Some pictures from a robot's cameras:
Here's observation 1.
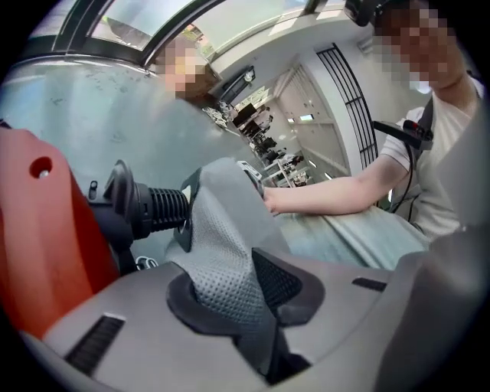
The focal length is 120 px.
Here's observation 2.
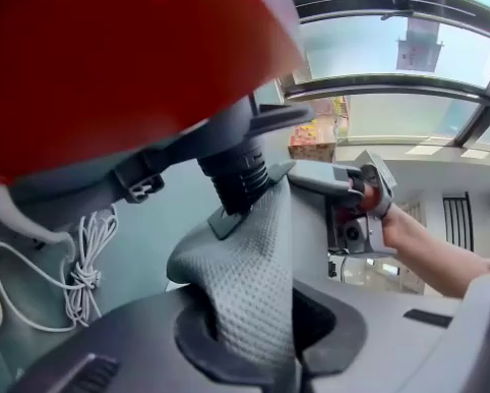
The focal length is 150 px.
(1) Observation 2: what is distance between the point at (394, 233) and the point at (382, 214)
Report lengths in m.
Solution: 0.038
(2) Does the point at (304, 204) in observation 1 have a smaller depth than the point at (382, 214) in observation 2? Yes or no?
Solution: no
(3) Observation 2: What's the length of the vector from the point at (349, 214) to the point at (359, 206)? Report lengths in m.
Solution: 0.016
